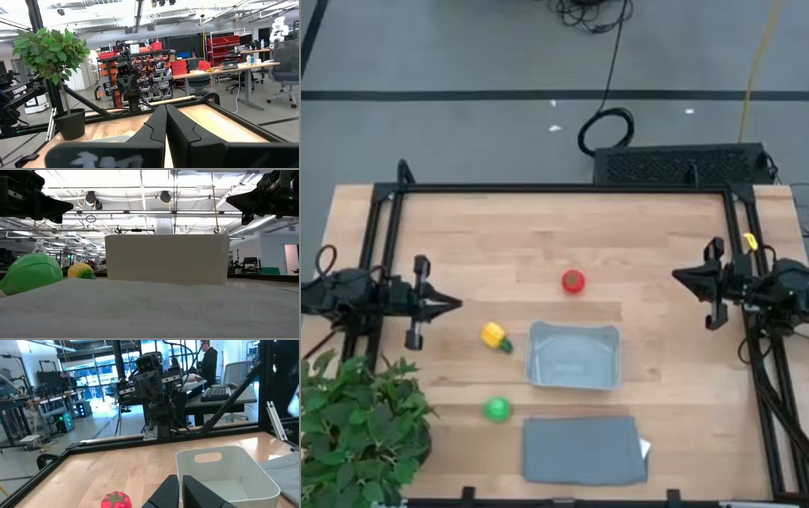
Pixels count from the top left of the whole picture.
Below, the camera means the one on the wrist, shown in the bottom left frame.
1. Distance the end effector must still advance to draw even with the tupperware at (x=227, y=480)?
30.5 centimetres along the approach axis.
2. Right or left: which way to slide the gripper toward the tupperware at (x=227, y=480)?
It's right for the tupperware at (x=227, y=480).
